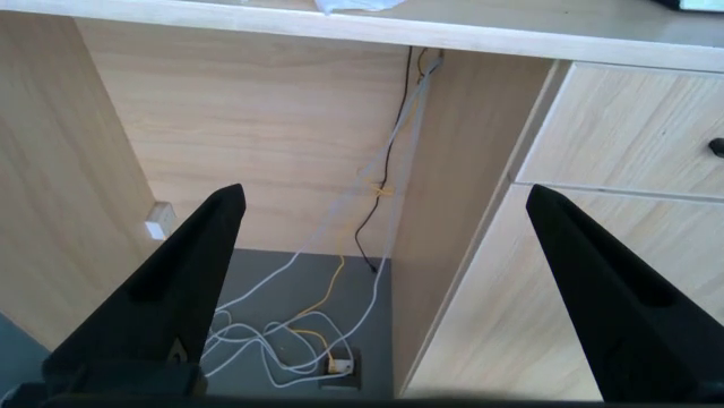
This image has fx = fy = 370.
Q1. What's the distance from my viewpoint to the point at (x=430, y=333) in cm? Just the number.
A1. 66.7

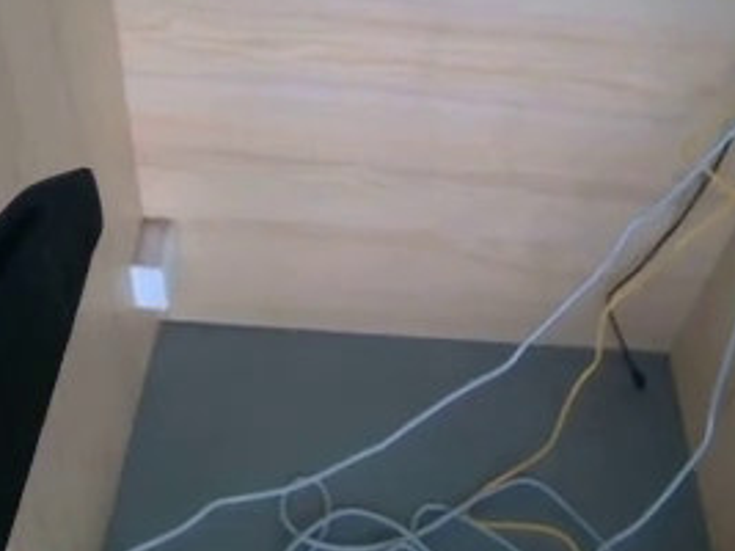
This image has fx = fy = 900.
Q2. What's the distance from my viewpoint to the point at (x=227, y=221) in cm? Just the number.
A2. 115.7

